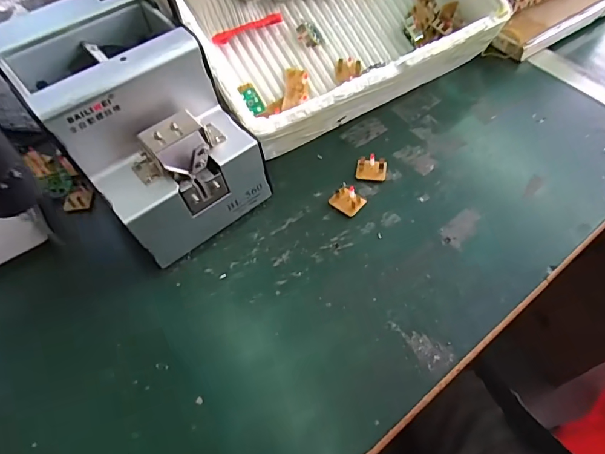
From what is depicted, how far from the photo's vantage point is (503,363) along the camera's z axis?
1065 mm

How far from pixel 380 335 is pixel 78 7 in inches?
14.21

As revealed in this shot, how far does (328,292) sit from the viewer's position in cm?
35.9

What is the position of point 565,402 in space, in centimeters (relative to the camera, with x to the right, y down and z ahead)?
(65.5, 43.7, 95.1)

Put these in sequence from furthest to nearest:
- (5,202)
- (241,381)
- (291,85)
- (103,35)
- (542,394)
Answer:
(542,394) > (291,85) > (103,35) > (241,381) > (5,202)

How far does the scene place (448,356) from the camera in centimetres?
31.5

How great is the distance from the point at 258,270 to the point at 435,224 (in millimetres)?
170

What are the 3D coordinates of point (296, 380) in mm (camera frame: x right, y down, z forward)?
(-3, 121, 328)

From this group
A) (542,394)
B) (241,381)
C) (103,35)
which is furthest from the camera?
(542,394)

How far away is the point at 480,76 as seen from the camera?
0.494 m

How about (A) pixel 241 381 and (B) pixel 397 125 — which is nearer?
(A) pixel 241 381

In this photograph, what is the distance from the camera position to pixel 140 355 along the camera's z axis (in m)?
0.348

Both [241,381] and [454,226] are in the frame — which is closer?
[241,381]

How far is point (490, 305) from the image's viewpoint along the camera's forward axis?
0.336 metres

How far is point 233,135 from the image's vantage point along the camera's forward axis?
363 mm

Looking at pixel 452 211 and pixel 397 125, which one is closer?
pixel 452 211

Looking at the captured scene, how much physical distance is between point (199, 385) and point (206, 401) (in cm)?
1.3

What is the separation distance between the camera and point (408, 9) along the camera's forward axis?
48.9 centimetres

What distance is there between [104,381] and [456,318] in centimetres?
28.5

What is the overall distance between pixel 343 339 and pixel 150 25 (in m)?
0.320

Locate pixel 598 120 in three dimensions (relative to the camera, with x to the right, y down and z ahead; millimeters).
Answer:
(324, -117, 421)

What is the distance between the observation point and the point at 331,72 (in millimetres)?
467

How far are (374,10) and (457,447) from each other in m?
0.537
